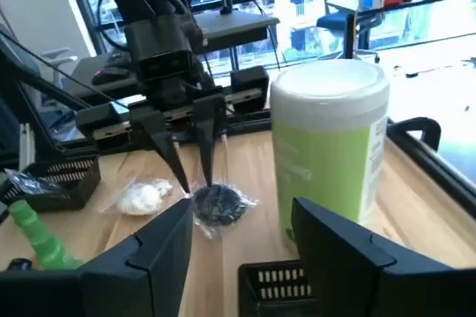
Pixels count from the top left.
<question>Is the white-and-green canister at <333, 140> found on the right side of the jaws from the camera's view?</question>
<answer>yep</answer>
<question>What distance along the pointing axis separates the jaws from the white-and-green canister at <333, 140>?</question>
<answer>13.3 centimeters</answer>
